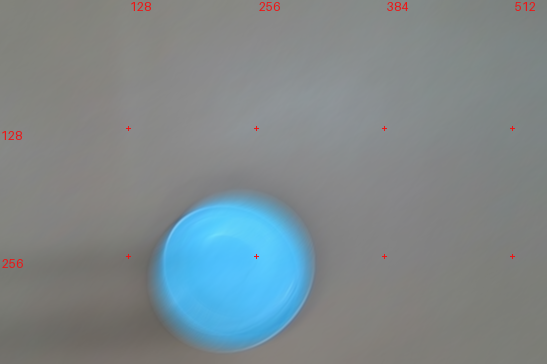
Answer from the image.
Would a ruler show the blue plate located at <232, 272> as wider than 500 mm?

nope

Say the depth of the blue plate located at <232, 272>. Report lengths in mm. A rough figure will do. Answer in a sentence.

In camera coordinates, the blue plate located at <232, 272> has a depth of 641 mm.

